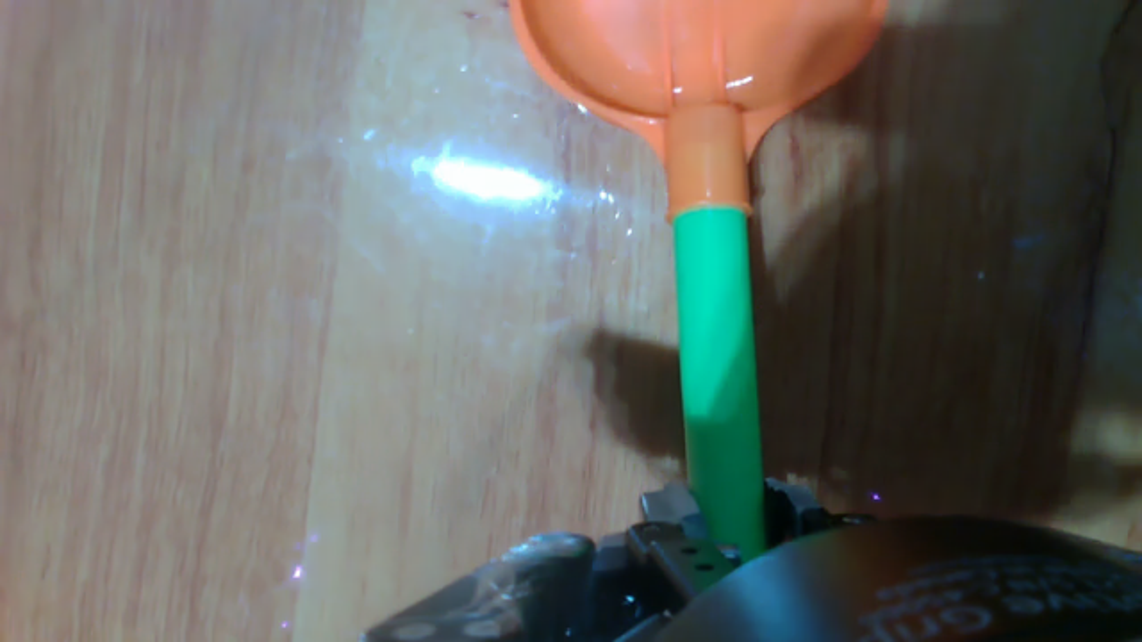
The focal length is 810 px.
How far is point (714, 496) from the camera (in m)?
0.177
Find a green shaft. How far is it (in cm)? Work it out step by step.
Position in the image: (711, 243)
Edges: (681, 386), (754, 381)
Size in pixels = √((754 - 681)² + (386 - 381)²) = 73 px
Real size ≈ 1.6 cm
Distance = focal length · real size / size in pixels = 810 · 1.6 / 73 = 17.8 cm
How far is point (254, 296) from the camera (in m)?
0.268
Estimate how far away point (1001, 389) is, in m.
0.260
